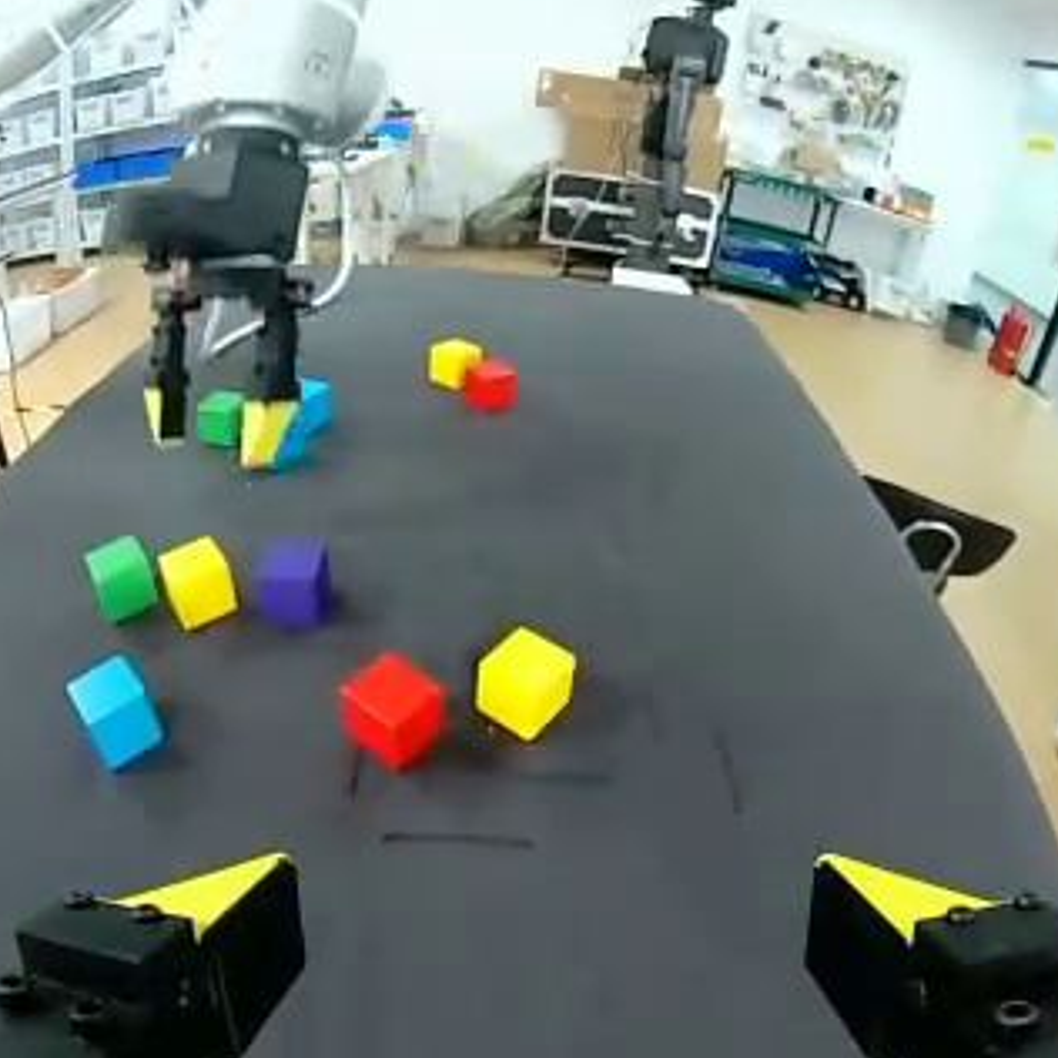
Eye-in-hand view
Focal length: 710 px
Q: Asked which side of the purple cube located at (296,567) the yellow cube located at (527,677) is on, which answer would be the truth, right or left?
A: right
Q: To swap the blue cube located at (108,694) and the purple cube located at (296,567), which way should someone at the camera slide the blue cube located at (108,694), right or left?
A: right
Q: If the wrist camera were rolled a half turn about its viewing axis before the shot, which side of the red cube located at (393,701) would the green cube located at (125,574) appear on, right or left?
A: right
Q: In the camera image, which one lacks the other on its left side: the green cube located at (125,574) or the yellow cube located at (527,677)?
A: the green cube
